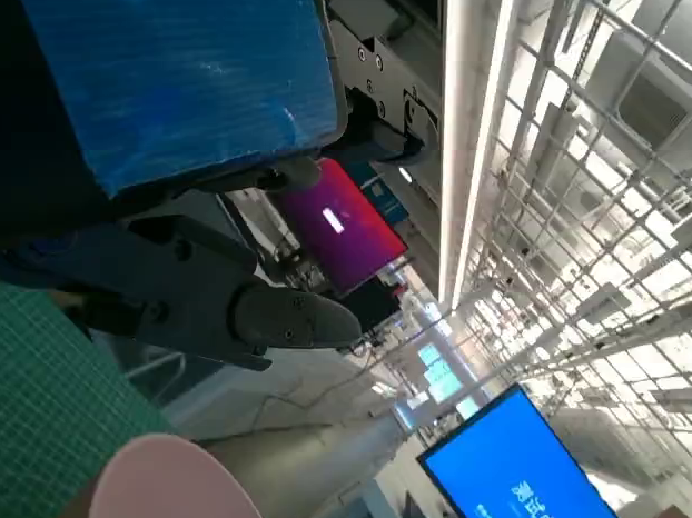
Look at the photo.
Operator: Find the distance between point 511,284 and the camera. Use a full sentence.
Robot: Along the camera's viewing axis, point 511,284 is 562.3 cm out.
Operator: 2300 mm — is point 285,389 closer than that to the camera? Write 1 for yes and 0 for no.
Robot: 1
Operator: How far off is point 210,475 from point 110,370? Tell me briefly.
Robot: Straight-line distance, point 110,370 to point 210,475: 20.4 cm.
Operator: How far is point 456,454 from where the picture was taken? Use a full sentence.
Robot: In camera coordinates, point 456,454 has a depth of 108.9 cm.
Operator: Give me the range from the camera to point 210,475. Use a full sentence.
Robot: The camera is separated from point 210,475 by 32.5 cm.
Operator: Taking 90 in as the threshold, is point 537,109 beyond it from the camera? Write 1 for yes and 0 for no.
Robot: 1
